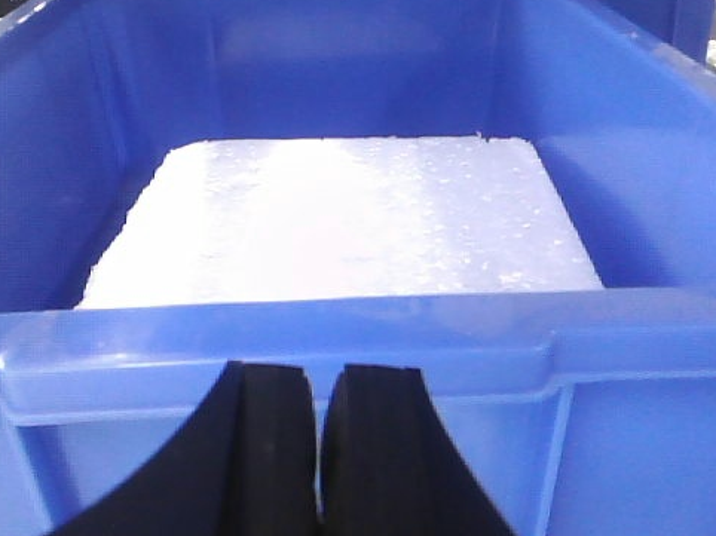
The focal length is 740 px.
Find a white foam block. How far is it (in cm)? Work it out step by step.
Pixel: (242, 220)
Endpoints: (125, 226), (563, 209)
Span in the image = sqrt((563 - 125)**2 + (226 - 209)**2) = 438 px
Physical span ~ 23.8 cm
Depth = focal length * physical span / span in the image = 740 * 23.8 / 438 = 40.2 cm
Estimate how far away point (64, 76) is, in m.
0.506
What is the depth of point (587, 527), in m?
0.217
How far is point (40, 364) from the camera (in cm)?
16.4
